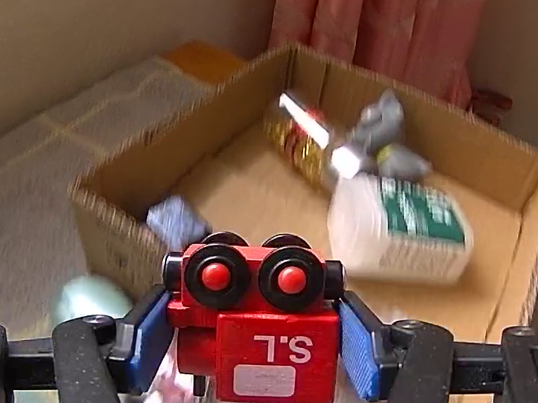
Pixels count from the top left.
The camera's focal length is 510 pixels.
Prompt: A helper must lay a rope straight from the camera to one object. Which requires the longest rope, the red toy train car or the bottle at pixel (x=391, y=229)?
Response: the bottle

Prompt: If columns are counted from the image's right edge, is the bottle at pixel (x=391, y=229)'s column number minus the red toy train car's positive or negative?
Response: negative

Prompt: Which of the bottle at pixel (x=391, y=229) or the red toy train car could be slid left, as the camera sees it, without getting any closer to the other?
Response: the red toy train car

